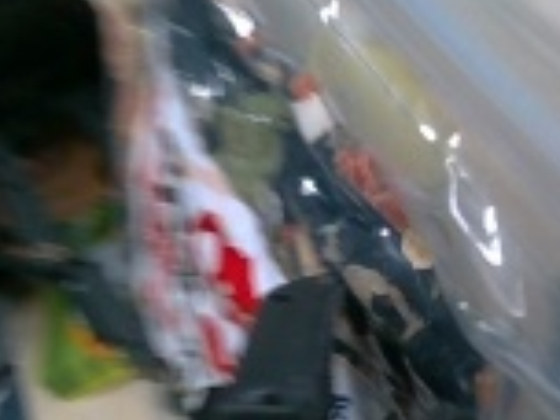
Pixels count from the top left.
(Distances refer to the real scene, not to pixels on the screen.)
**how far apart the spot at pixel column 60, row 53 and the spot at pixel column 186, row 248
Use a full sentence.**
The Euclidean distance from the spot at pixel column 60, row 53 to the spot at pixel column 186, row 248 measures 0.11m.

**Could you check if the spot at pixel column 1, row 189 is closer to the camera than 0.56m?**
Yes

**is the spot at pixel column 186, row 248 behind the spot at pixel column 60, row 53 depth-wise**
No

